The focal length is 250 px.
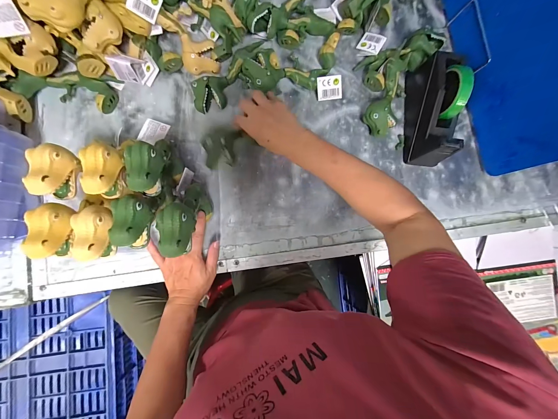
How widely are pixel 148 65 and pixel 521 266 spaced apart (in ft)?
3.225

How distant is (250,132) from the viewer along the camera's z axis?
430 millimetres

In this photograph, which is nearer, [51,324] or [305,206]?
[305,206]

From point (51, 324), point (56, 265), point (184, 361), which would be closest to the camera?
point (184, 361)

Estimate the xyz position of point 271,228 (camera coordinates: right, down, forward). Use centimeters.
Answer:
(-1.5, 4.0, 51.4)

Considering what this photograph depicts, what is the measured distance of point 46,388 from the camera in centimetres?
65.6

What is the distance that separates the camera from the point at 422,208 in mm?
364

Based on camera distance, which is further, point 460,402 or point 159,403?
point 159,403

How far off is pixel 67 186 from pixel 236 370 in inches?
13.24

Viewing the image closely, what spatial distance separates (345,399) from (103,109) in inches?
23.87

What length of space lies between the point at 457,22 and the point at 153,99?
70.4 cm

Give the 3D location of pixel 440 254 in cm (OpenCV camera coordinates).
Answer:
(18.3, 5.1, 28.1)

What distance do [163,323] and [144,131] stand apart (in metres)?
0.347

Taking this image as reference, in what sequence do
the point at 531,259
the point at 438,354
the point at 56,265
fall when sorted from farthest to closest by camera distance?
the point at 531,259, the point at 56,265, the point at 438,354

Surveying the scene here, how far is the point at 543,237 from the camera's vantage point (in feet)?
1.981

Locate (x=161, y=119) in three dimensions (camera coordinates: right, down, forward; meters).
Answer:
(-0.245, -0.186, 0.514)

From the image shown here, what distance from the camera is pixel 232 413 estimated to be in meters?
0.241

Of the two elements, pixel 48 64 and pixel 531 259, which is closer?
pixel 48 64

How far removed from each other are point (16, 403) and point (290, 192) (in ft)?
2.927

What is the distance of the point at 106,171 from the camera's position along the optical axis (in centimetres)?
32.5

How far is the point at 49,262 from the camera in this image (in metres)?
0.474

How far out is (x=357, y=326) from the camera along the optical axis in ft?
0.877

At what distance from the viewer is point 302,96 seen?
54.6 cm
